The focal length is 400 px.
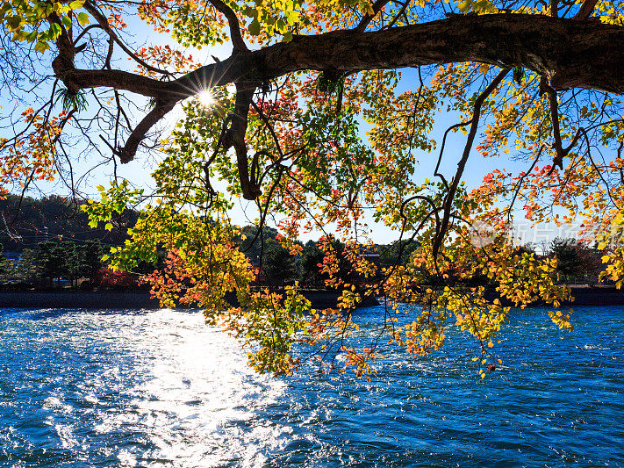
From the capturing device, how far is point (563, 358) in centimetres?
1702

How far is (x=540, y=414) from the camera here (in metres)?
10.7

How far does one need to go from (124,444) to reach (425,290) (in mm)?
7920

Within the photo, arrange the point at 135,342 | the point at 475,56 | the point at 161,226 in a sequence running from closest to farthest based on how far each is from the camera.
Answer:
the point at 475,56 < the point at 161,226 < the point at 135,342

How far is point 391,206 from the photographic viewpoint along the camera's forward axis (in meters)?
6.01

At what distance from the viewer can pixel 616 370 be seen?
1504 centimetres

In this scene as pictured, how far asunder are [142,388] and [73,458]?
5.19 metres

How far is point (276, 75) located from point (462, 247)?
3.05 meters

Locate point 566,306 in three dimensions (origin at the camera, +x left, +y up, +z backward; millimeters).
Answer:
(-27676, -7821, -43782)

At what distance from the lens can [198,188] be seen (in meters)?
5.84

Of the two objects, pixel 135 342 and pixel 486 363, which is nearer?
pixel 486 363

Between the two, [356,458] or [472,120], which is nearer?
[472,120]

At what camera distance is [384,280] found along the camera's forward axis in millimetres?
5085

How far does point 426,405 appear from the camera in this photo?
11.4m

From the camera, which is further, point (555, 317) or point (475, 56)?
point (555, 317)

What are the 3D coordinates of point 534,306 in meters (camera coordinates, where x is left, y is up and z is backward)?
(-22.89, -7.51, -41.53)

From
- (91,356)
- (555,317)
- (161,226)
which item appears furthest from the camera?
(91,356)

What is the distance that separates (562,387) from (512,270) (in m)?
11.0

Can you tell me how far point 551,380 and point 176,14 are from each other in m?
15.6

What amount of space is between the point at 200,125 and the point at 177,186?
1188 mm

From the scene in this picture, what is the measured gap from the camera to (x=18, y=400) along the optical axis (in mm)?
12026

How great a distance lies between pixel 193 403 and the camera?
12.1m

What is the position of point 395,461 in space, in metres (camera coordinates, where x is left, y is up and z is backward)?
(-1.71, -4.65, -8.26)
